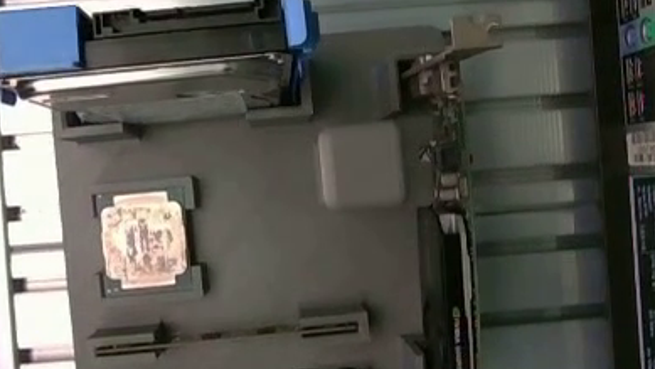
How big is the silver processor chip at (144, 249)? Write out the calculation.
Physical size ≈ 4.9 cm
Endpoints: (140, 194), (148, 287)
Apparent size = √((148 - 140)² + (287 - 194)²) = 93 px
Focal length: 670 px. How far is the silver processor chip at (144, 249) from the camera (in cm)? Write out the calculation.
Distance from the camera = focal length · physical size / apparent size = 670 · 4.9 / 93 = 35.3 cm
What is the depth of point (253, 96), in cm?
28.4
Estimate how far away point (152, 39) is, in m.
0.213
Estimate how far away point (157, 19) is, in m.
0.213
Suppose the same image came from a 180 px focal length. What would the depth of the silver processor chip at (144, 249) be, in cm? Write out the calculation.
Distance from the camera = focal length · physical size / apparent size = 180 · 4.9 / 93 = 9.5 cm
